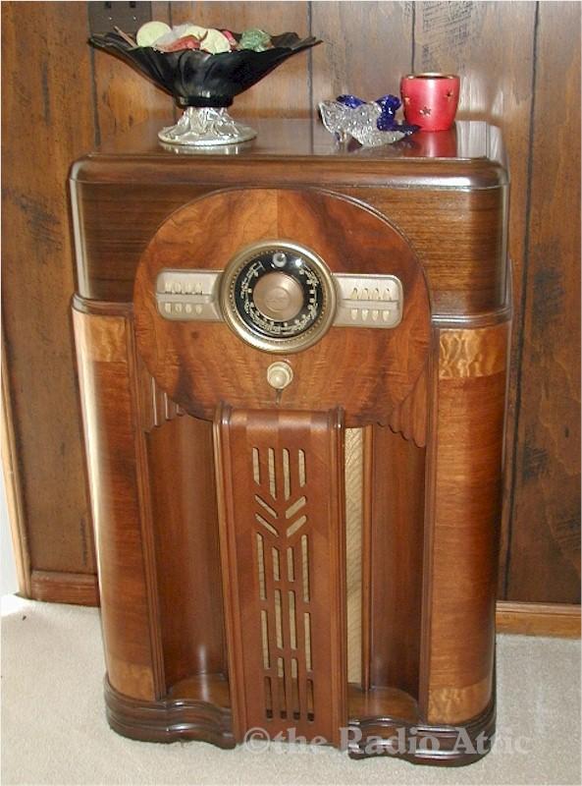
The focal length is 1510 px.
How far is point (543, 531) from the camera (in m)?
2.972
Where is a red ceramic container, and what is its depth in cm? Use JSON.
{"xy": [430, 99], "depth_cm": 251.8}
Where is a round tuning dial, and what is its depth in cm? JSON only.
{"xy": [278, 296], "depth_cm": 233.9}
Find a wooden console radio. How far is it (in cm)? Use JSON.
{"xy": [296, 434], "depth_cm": 239.6}
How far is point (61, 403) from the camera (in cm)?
302.6
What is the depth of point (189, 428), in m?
2.572
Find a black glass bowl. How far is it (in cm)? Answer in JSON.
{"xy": [203, 68], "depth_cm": 239.4}
